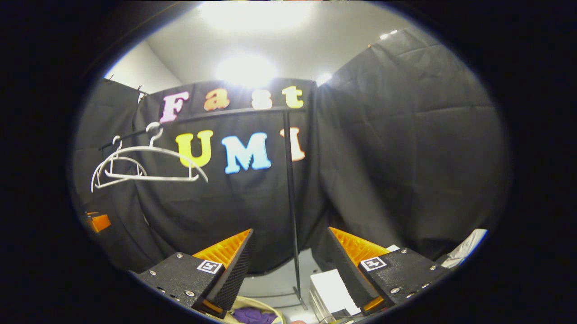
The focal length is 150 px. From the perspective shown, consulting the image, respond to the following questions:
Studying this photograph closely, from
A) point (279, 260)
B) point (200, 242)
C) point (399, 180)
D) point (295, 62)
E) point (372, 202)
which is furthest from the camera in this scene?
point (295, 62)

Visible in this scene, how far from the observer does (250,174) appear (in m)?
1.080

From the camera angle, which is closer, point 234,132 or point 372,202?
point 372,202

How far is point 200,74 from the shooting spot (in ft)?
6.193

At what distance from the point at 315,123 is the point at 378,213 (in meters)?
1.007

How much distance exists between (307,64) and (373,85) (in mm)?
2240

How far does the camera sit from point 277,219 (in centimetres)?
109.6

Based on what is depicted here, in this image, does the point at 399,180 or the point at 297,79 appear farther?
the point at 297,79

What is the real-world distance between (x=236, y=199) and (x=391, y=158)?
3.457ft

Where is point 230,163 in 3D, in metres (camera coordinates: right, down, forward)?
(-0.451, -0.018, 1.043)

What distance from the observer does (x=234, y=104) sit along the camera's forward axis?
1.104 meters

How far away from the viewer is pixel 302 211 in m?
1.219

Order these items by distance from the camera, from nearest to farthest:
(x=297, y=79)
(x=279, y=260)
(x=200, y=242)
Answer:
(x=200, y=242) < (x=279, y=260) < (x=297, y=79)

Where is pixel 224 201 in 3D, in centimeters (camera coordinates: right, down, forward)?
(-48.9, 30.9, 98.4)

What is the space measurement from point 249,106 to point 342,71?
0.875 metres

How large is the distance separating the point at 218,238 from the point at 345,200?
101.2 centimetres

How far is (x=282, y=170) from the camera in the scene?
115.7cm

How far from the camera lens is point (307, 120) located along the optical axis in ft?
4.159

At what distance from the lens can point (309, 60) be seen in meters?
2.084

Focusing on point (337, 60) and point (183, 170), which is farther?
point (337, 60)

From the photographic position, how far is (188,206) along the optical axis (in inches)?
34.39

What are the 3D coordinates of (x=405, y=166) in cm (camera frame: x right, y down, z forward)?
(53.4, 0.3, 50.7)

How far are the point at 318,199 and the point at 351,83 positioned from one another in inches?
43.93
